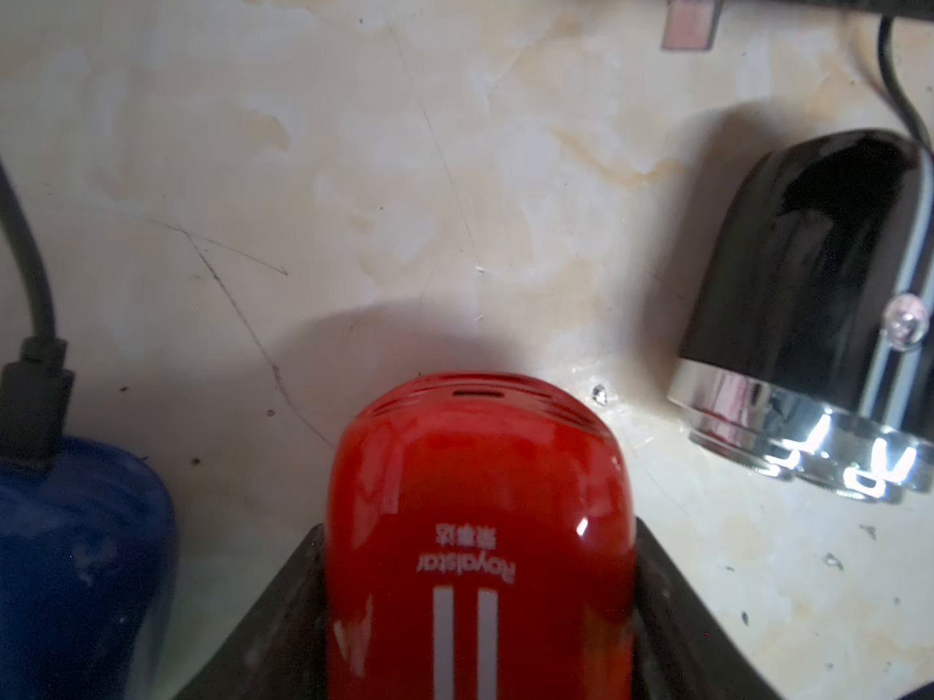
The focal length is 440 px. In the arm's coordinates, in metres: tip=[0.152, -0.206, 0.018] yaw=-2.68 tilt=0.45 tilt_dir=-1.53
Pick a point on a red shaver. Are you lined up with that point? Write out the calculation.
Red shaver: at (479, 464)
Going straight down, the gripper lands at: (466, 554)
Error right in the picture ≈ -0.002 m
Error up in the picture ≈ 0.029 m
Picture right, in the arm's axes = (cos(yaw), sin(yaw)) = (cos(-2.68), sin(-2.68)) = (-0.895, -0.445)
Picture up, in the arm's axes = (-sin(yaw), cos(yaw)) = (0.445, -0.895)
Move = error right · picture right + error up · picture up = -0.002 · (-0.895, -0.445) + 0.029 · (0.445, -0.895) = (0.015, -0.025) m
Goal = tip + move = (0.152, -0.206) + (0.015, -0.025) = (0.167, -0.231) m
Length of the move = √(0.015² + (-0.025)²) = 0.029 m
Lined up (within 0.02 m)? 0.029 ≥ 0.02, so no
